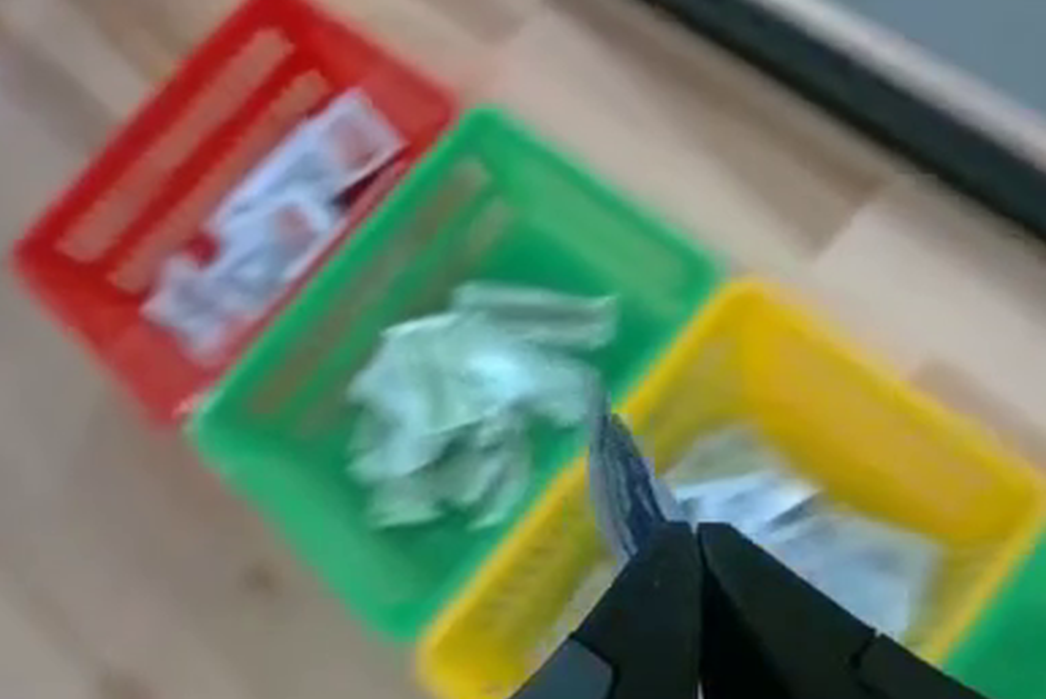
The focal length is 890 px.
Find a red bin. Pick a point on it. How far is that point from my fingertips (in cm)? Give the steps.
Where the fingertips would meet: pixel (714, 573), depth: about 10.9 cm
Red bin: pixel (281, 58), depth: about 36.2 cm
Ahead = object depth - fingertip depth = 36.2 - 10.9 = 25.3 cm
Right of the fingertips: about -15.3 cm
Down from the fingertips: about -16.8 cm
Total distance = sqrt(ahead^2 + right^2 + down^2) = sqrt(25.3^2 + (-15.3)^2 + (-16.8)^2) = 34.0 cm
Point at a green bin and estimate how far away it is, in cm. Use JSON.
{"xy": [498, 210], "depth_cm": 34.0}
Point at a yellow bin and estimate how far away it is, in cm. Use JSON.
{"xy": [762, 371], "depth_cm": 30.1}
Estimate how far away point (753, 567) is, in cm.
9.5
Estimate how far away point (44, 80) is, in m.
0.43
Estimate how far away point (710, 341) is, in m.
0.28
